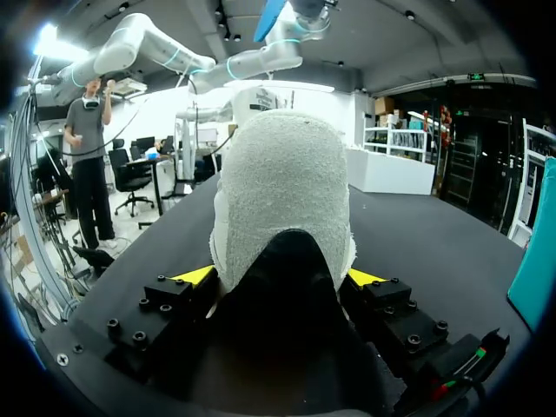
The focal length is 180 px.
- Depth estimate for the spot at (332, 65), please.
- 387 cm.
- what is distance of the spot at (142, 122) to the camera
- Depth: 382 cm.
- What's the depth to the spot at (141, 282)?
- Roughly 12 cm from the viewpoint.
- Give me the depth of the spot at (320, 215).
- Looks like 7 cm.
